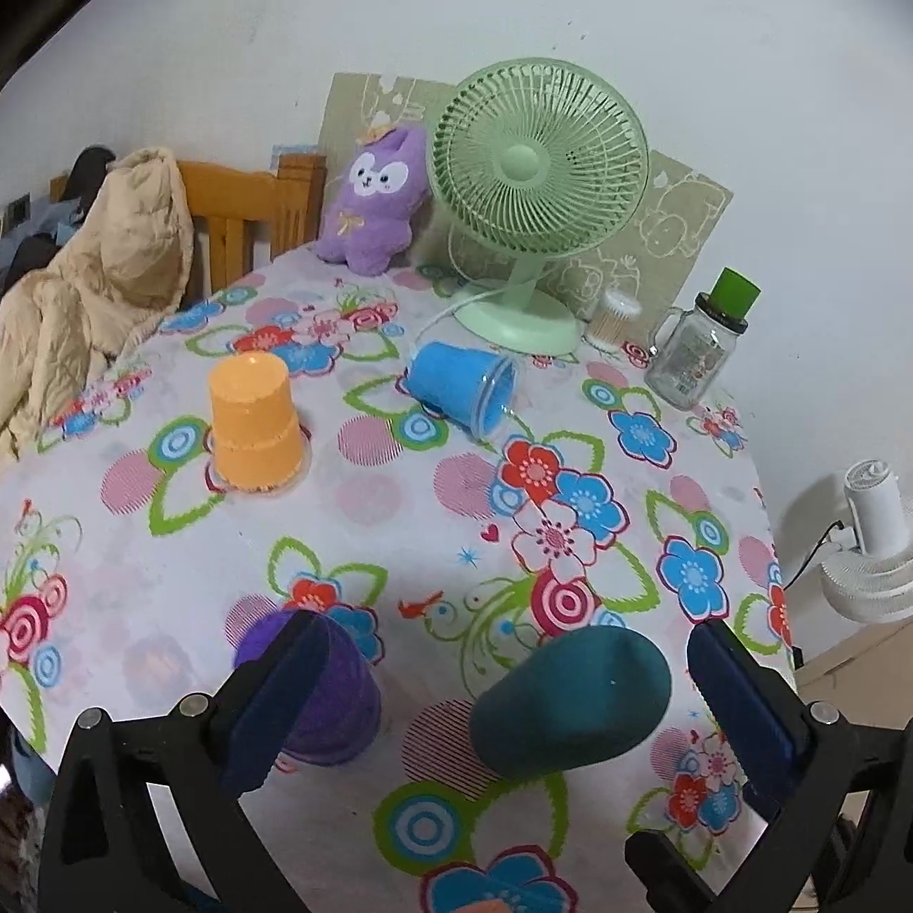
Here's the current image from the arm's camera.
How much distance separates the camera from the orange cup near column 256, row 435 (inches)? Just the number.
9.3
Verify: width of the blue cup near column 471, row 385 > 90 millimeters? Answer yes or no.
no
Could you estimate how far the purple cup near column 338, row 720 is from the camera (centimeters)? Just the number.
13.5
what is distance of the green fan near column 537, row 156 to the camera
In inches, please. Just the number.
11.6
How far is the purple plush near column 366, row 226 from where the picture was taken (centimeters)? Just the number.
47.2
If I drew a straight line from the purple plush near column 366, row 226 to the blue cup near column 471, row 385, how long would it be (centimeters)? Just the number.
34.3
